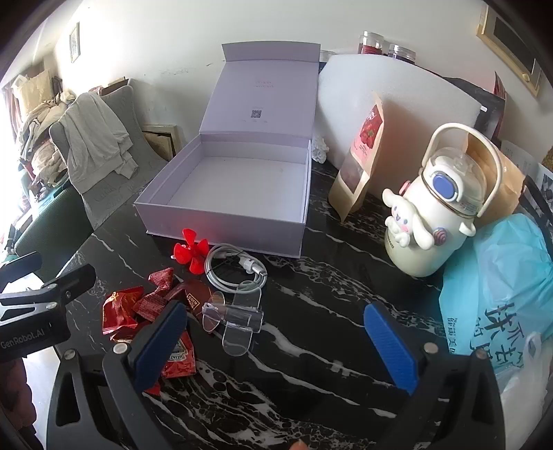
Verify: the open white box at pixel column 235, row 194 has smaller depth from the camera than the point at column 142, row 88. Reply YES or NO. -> YES
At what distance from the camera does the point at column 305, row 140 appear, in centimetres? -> 35.5 centimetres
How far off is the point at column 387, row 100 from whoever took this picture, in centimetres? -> 24.1 centimetres
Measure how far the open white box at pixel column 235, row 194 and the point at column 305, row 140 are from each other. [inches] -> 6.4 inches
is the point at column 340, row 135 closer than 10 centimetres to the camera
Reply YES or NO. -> NO
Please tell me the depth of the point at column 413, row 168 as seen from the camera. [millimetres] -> 271 millimetres
